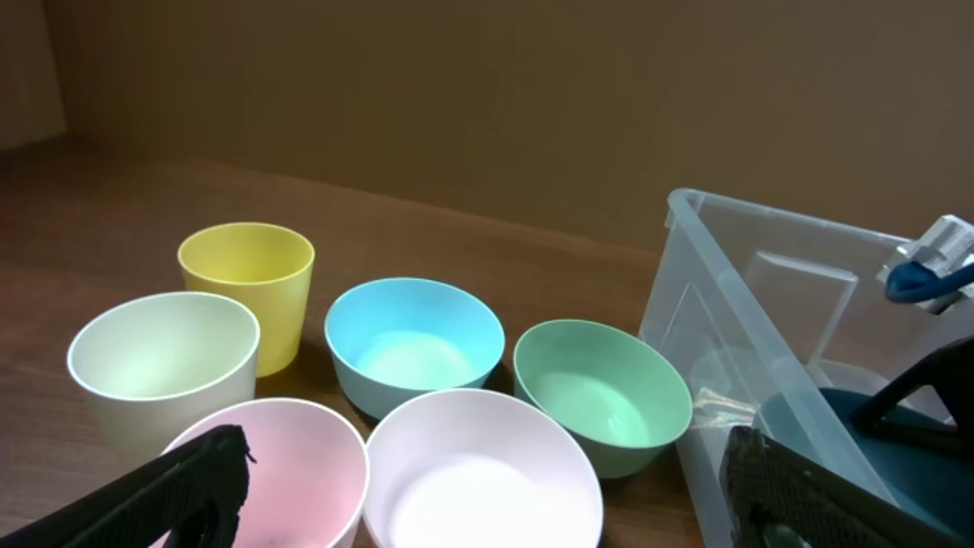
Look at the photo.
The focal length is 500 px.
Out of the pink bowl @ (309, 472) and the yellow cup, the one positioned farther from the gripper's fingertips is the yellow cup.
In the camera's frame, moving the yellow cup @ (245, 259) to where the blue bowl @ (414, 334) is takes 4.2 inches right, 2.2 inches down and 2.1 inches forward.
